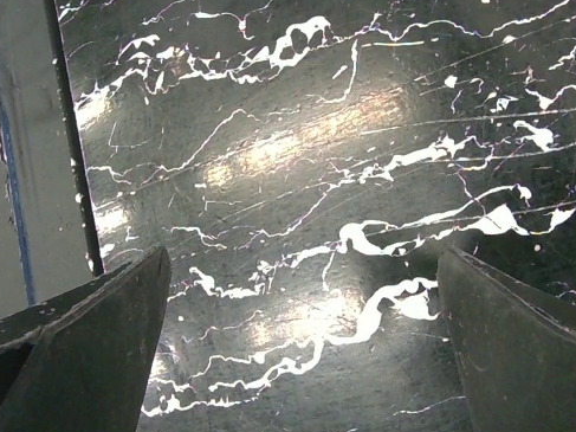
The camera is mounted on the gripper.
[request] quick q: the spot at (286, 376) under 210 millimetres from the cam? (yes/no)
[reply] No.
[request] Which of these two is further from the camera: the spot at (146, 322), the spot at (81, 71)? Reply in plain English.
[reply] When the spot at (146, 322) and the spot at (81, 71) are compared by camera distance, the farther is the spot at (81, 71).
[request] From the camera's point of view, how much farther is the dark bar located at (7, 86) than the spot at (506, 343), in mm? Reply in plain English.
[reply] The camera's distance to the dark bar located at (7, 86) is greater than its distance to the spot at (506, 343) by 281 millimetres.
